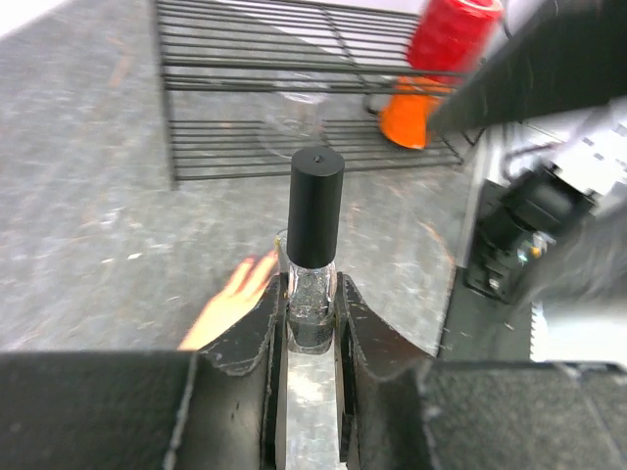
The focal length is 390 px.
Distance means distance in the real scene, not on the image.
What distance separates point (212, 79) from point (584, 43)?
1.821 feet

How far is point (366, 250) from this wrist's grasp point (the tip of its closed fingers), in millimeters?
347

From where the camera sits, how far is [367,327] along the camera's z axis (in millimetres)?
103

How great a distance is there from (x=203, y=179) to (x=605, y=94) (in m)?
0.435

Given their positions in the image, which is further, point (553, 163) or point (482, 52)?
point (482, 52)

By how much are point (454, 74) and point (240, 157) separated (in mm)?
286

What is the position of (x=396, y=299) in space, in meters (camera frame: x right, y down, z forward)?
(0.093, 0.076, 0.464)

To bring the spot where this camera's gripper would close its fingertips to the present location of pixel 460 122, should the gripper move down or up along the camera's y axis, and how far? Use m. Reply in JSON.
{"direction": "up", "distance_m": 0.057}

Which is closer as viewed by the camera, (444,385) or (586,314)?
(444,385)

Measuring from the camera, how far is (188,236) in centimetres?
44.3

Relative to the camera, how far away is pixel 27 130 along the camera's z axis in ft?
1.532

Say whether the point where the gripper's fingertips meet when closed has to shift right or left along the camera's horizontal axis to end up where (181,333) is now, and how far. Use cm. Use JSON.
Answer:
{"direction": "left", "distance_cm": 13.8}

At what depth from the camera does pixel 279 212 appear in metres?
0.489

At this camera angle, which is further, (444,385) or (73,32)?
(73,32)

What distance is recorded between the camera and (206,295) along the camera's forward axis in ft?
1.355

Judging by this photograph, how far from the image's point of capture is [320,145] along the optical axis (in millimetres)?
558

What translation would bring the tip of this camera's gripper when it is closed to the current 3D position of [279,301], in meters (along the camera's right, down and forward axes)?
(-0.011, 0.002, -0.025)

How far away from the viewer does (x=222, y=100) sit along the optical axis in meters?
0.565

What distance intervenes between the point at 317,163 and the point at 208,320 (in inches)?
11.80

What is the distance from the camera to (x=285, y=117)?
1.581 ft

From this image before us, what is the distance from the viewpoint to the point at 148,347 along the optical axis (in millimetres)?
374

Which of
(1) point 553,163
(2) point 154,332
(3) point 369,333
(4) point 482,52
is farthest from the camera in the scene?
(4) point 482,52

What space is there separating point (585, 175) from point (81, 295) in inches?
20.93

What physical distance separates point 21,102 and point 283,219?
36.8 cm

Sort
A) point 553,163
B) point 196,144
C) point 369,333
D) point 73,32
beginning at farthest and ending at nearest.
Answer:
1. point 73,32
2. point 196,144
3. point 553,163
4. point 369,333

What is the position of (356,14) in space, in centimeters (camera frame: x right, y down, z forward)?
(6.1, -36.8, 63.1)

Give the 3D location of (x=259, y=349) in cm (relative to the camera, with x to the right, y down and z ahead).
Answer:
(-1.3, 2.5, 8.5)
